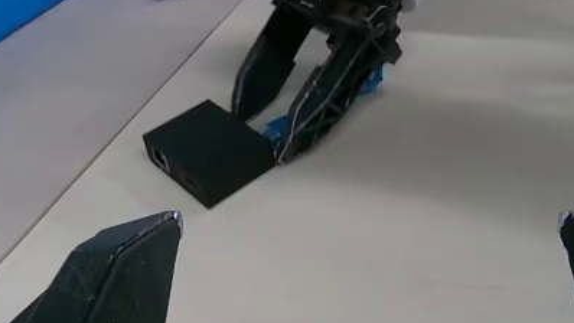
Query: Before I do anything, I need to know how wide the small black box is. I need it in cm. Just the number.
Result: 4.6
